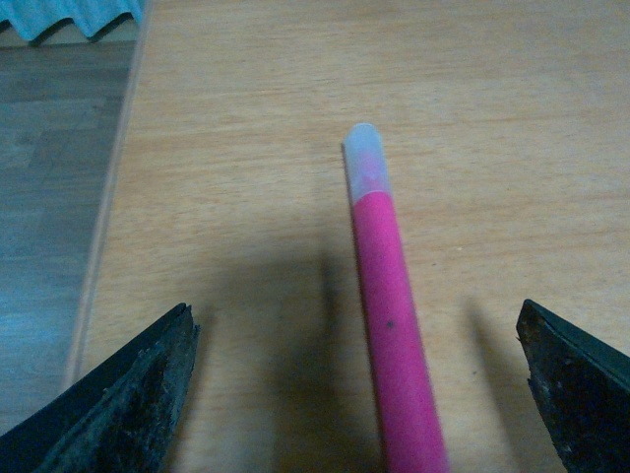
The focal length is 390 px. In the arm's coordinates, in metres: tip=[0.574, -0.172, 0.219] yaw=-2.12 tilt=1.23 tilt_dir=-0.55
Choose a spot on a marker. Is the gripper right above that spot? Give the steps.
Marker: pixel (389, 316)
Where the gripper would land: (344, 360)
Error right in the image ≈ 0.013 m
Error up in the image ≈ 0.008 m
Image right, in the arm's axes = (cos(yaw), sin(yaw)) = (cos(-2.12), sin(-2.12)) = (-0.522, -0.853)
Image up, in the arm's axes = (-sin(yaw), cos(yaw)) = (0.853, -0.522)
Move = error right * image right + error up * image up = 0.013 * (-0.522, -0.853) + 0.008 * (0.853, -0.522) = (0.000, -0.015) m
New position = tip + move = (0.574, -0.172) + (0.000, -0.015) = (0.574, -0.187) m
Length of the move = sqrt(0.000^2 + (-0.015)^2) = 0.015 m
Lined up (within 0.02 m)? 0.015 < 0.02, so yes
